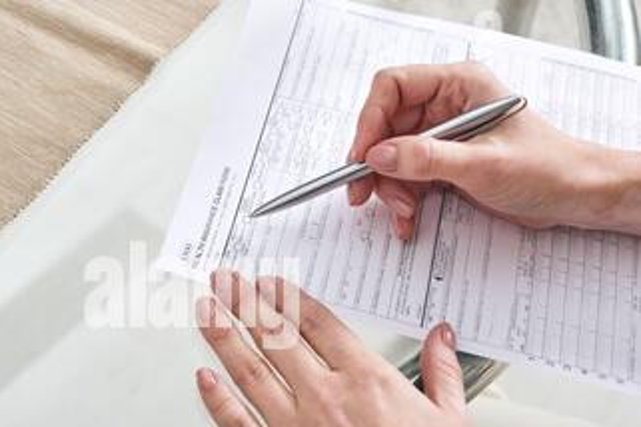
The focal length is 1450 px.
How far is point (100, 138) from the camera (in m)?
0.701
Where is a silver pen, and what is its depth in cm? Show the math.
Pixel: (362, 170)
Endpoints: (250, 214), (526, 100)
Apparent span = √((526 − 250)² + (214 − 100)²) = 299 px
True span ≈ 13.5 cm
Depth = focal length × true span ÷ apparent span = 1450 × 13.5 ÷ 299 = 65.5 cm
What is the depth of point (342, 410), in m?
0.605
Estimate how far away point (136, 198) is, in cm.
70.8
